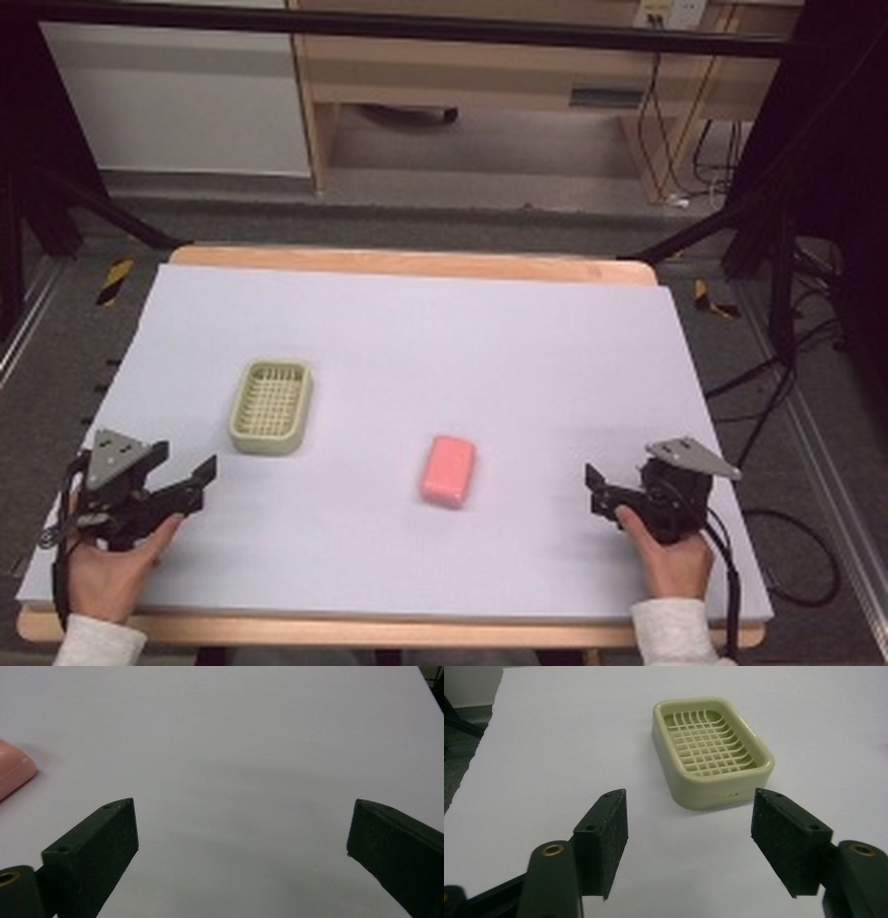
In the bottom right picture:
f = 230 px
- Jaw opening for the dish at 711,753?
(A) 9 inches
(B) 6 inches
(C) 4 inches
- C
